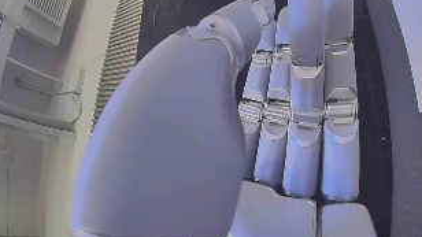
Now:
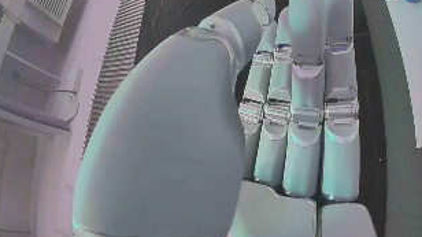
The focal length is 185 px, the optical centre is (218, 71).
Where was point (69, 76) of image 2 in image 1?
[71, 77]
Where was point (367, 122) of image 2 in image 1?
[369, 103]
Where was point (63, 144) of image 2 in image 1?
[68, 146]
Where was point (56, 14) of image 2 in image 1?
[56, 17]
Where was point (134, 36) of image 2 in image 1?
[135, 32]
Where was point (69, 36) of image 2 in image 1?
[69, 38]
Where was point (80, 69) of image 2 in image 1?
[81, 69]
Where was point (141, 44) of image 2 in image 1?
[142, 39]
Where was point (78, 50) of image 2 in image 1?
[79, 50]
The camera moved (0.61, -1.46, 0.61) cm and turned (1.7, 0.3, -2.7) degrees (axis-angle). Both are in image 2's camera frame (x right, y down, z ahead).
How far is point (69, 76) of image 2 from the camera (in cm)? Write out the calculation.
Same point in image 1: (71, 77)
Lens distortion: too large to triangulate
Estimated depth ~ 148.3 cm
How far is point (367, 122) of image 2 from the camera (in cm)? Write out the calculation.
Same point in image 1: (369, 103)
Lens distortion: too large to triangulate
Estimated depth ~ 53.7 cm
